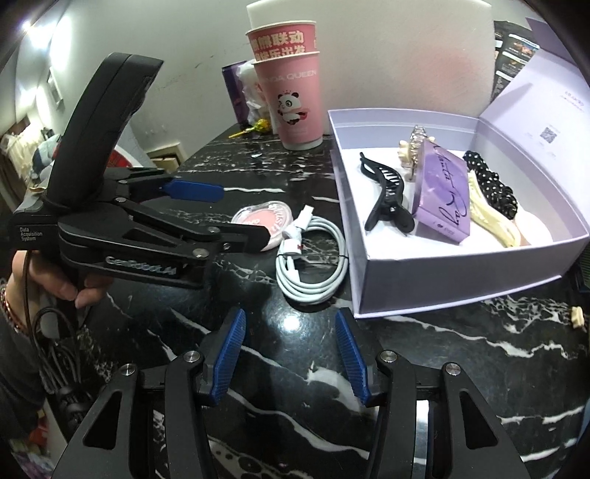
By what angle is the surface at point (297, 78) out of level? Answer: 86°
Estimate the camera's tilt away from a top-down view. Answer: 44°
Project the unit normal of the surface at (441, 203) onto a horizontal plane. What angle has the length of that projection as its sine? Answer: 23°
